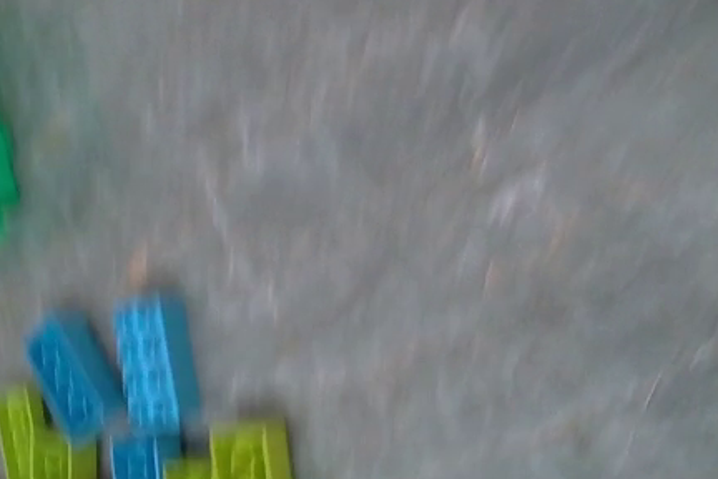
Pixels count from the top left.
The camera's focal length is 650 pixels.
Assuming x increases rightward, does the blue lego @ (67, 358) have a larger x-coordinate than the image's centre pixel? no
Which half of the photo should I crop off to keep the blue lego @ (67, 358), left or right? right
